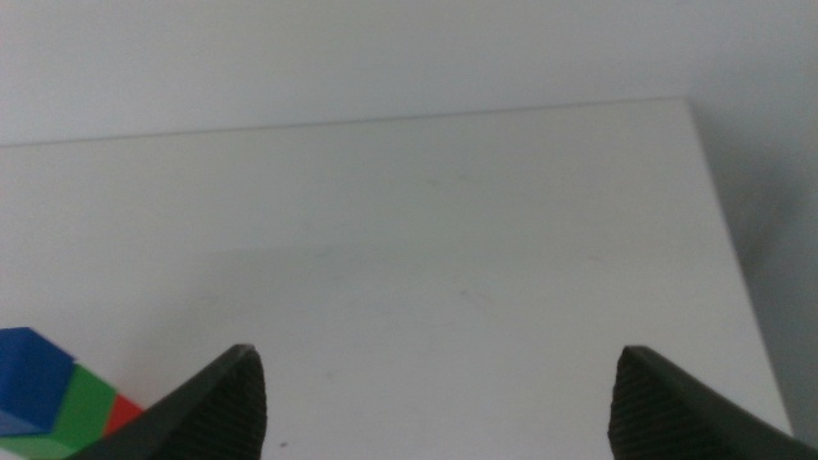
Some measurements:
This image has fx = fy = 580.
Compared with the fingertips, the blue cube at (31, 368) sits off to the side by 0.236 m to the left.
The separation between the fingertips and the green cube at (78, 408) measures 0.356 m.
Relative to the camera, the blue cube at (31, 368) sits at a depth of 0.353 m.
